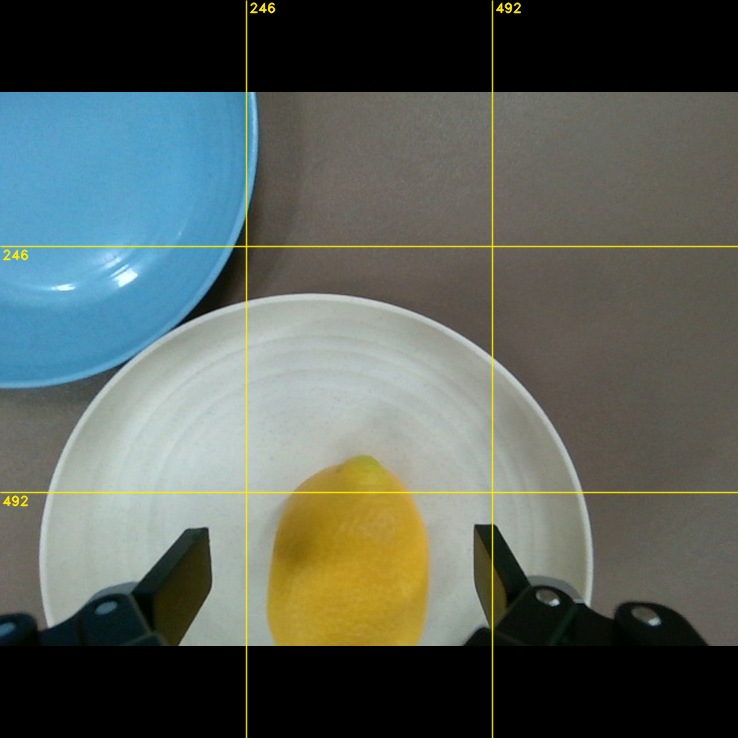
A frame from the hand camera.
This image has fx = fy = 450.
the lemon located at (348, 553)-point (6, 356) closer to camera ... The lemon located at (348, 553)
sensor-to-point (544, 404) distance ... 208 millimetres
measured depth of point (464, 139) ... 196 millimetres
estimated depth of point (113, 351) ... 170 millimetres
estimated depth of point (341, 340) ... 181 millimetres
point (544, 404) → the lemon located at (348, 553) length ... 116 millimetres
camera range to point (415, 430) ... 192 millimetres
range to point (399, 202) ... 198 millimetres
